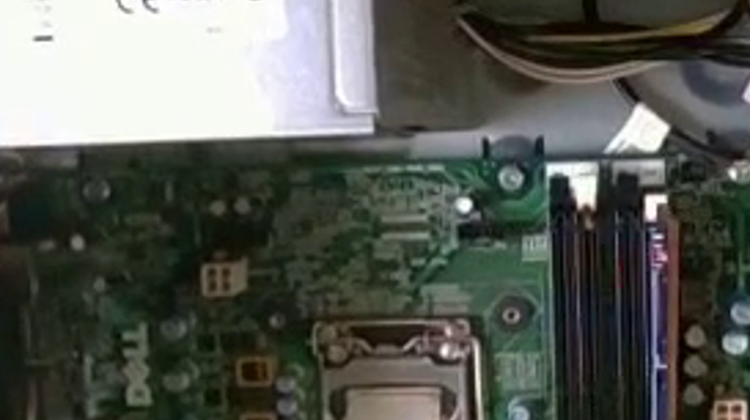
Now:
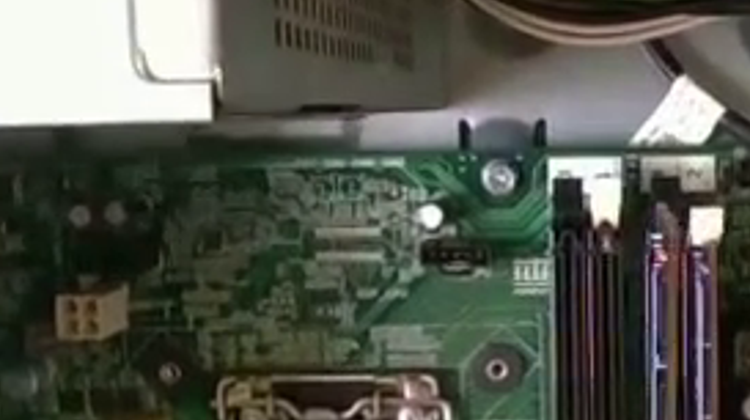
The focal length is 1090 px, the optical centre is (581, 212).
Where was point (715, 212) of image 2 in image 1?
[662, 199]
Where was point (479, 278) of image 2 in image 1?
[498, 249]
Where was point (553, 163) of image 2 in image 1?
[549, 167]
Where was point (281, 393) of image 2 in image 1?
[357, 334]
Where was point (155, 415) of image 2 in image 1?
[266, 351]
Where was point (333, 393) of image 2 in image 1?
[395, 333]
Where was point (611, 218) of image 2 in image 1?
[590, 204]
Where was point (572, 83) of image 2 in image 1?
[560, 110]
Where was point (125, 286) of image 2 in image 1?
[245, 259]
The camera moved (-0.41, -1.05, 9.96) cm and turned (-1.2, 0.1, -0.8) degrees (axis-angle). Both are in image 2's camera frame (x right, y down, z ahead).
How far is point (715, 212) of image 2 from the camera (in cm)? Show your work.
Match in image 1: (662, 199)
Lens distortion: small
Corrected for the turn = (662, 199) rotated by (1.2, -0.1, 0.8) degrees = (660, 177)
Shift in x = 660 - 715 = -55 px
Pixels from centre = 660 - 581 = 79 px
Depth = (focal length * move right - pixels from centre * move ahead) / shift = (1090 * (-0.41) - 79 * 9.96) / (-55) = (-446.9 - 786.84) / (-55) = -1233.74 / (-55) = 22.4 cm
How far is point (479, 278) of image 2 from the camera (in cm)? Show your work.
Match in image 1: (498, 249)
Lens distortion: small
Corrected for the turn = (498, 249) rotated by (1.2, -0.1, 0.8) degrees = (496, 225)
Shift in y = 225 - 278 = -53 px
Pixels from centre = 225 - 212 = 13 px
Depth = (focal length * move down - pixels from centre * move ahead) / shift = (1090 * (-1.05) - 13 * 9.96) / (-53) = (-1144.5 - 129.48) / (-53) = -1273.98 / (-53) = 24.0 cm
